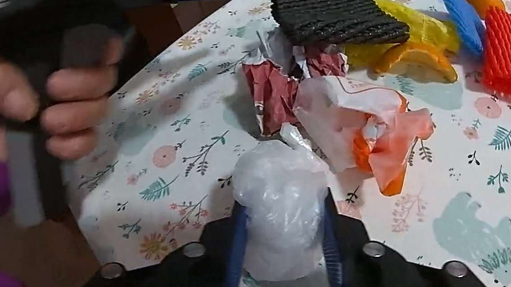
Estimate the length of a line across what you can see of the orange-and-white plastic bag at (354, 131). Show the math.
Actual size ~ 5.5 cm
Opposite edges: (336, 171), (377, 85)
Apparent size = sqrt((377 - 336)**2 + (171 - 85)**2) = 95 px
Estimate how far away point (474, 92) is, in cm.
17.8
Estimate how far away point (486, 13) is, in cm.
18.9
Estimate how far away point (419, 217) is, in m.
0.134
